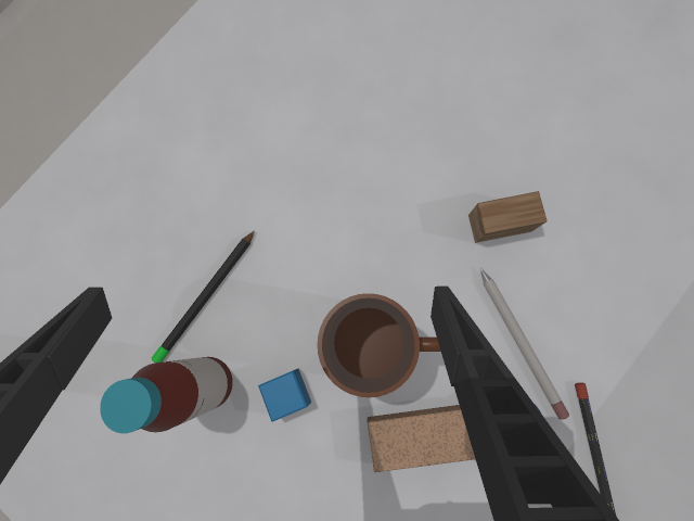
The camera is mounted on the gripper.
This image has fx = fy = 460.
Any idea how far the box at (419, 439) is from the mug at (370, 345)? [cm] My estimate is 8.2cm.
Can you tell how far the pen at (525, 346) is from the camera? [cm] About 37.7cm from the camera.
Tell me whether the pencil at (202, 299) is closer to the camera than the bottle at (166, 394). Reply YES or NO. NO
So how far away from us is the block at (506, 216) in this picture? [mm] 366mm, roughly.
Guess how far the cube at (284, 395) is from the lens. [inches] 14.1in from the camera.
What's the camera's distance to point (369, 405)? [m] The depth is 0.384m.
